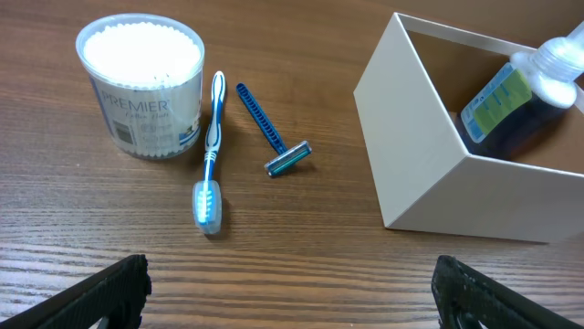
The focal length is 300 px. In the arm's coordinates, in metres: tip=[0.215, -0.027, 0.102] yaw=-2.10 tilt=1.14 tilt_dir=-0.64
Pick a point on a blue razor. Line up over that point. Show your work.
Blue razor: pixel (290, 155)
Spot straight below the gripper: below the image
Gap right in the image ≈ 0.023 m
Gap up in the image ≈ 0.136 m
Image right, in the arm's axes = (cos(yaw), sin(yaw)) = (cos(-2.10), sin(-2.10)) = (-0.505, -0.863)
Image up, in the arm's axes = (-sin(yaw), cos(yaw)) = (0.863, -0.505)
Move = gap right * image right + gap up * image up = 0.023 * (-0.505, -0.863) + 0.136 * (0.863, -0.505) = (0.106, -0.089) m
Target = tip + move = (0.215, -0.027) + (0.106, -0.089) = (0.321, -0.116) m
Length of the move = sqrt(0.106^2 + (-0.089)^2) = 0.138 m
Lined up before the move (within 0.02 m)? 0.138 >= 0.02, so no
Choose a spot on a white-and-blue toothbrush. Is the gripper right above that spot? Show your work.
White-and-blue toothbrush: pixel (205, 188)
Spot straight below the gripper: below the image
Gap right in the image ≈ -0.040 m
Gap up in the image ≈ 0.087 m
Image right, in the arm's axes = (cos(yaw), sin(yaw)) = (cos(-2.10), sin(-2.10)) = (-0.505, -0.863)
Image up, in the arm's axes = (-sin(yaw), cos(yaw)) = (0.863, -0.505)
Move = gap right * image right + gap up * image up = -0.040 * (-0.505, -0.863) + 0.087 * (0.863, -0.505) = (0.095, -0.009) m
Target = tip + move = (0.215, -0.027) + (0.095, -0.009) = (0.310, -0.036) m
Length of the move = sqrt(0.095^2 + (-0.009)^2) = 0.095 m
Lined up (within 0.02 m)? 0.095 >= 0.02, so no
